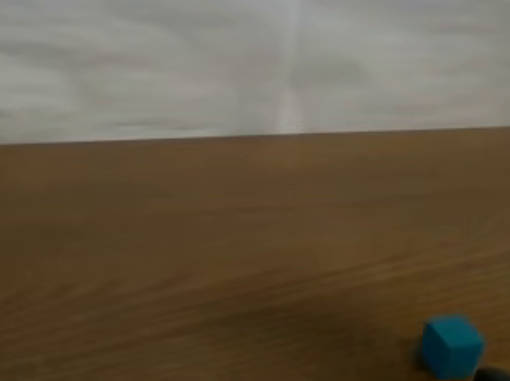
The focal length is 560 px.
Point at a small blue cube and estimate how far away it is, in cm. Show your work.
Location: (452, 342)
Endpoints: (452, 315), (452, 378)
Apparent span = 378 - 315 = 63 px
True span ≈ 3.9 cm
Distance from the camera = focal length * true span / apparent span = 560 * 3.9 / 63 = 34.7 cm
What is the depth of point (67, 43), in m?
0.586
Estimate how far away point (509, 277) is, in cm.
44.6
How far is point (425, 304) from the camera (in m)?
0.409
